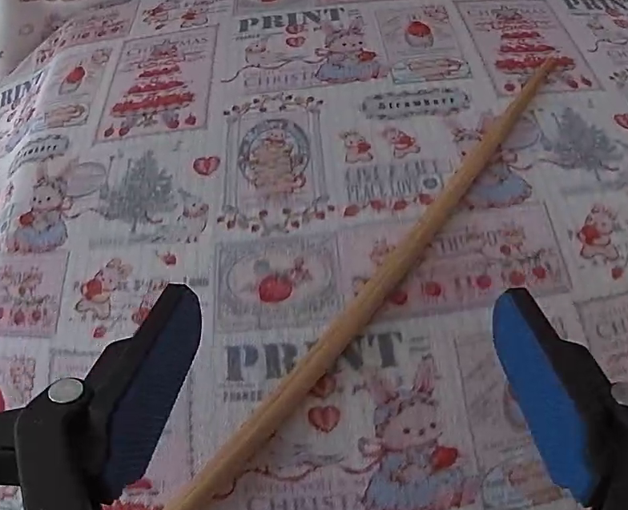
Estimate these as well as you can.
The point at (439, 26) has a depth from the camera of 21.3 cm.
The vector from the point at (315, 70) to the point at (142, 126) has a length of 8.1 cm.
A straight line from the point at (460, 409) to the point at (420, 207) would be 7.1 cm long.
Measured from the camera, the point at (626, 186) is 16.1 cm away.
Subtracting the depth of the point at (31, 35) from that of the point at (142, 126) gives -5.1 cm.
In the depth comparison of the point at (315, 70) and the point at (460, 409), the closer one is the point at (460, 409).
